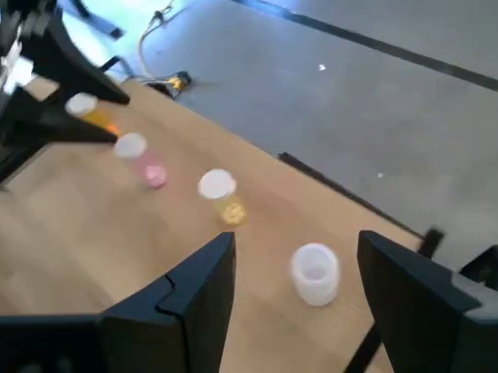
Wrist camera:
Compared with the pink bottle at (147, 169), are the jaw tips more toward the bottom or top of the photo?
The jaw tips are closer to the bottom edge than the pink bottle at (147, 169).
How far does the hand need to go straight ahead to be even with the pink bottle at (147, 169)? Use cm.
About 23.0 centimetres along the axis.
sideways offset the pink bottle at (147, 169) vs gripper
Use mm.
136 millimetres to the left.
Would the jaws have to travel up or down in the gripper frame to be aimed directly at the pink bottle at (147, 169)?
The gripper should go down.
